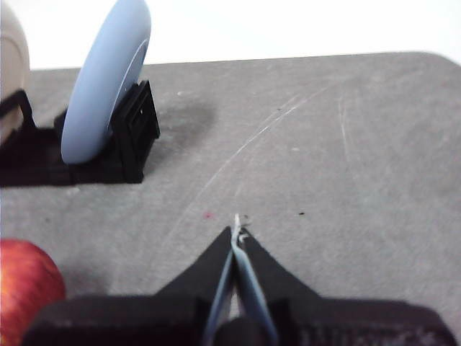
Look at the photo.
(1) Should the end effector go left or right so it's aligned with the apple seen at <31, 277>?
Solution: Left.
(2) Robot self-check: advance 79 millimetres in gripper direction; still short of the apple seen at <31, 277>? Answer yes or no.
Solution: No.
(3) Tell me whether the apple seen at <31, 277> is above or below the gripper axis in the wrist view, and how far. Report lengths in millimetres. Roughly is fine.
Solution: 56 millimetres down.
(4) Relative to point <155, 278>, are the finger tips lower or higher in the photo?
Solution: Higher.
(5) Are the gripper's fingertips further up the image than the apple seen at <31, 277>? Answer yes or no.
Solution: Yes.
